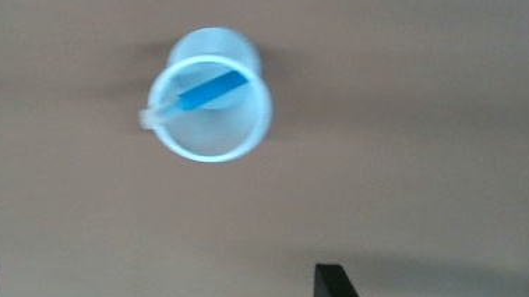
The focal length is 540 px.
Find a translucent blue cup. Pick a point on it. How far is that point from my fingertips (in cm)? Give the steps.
Where the fingertips would meet: at (160, 276), depth: about 16.4 cm
Translucent blue cup: at (211, 116), depth: about 50.6 cm
Forward = object depth - fingertip depth = 50.6 - 16.4 = 34.2 cm
Right of the fingertips: about 2.5 cm
Down from the fingertips: about -2.6 cm
Total distance = sqrt(forward^2 + right^2 + down^2) = sqrt(34.2^2 + 2.5^2 + (-2.6)^2) = 34.4 cm
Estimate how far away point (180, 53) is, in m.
0.475
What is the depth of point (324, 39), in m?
0.488
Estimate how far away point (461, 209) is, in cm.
53.9
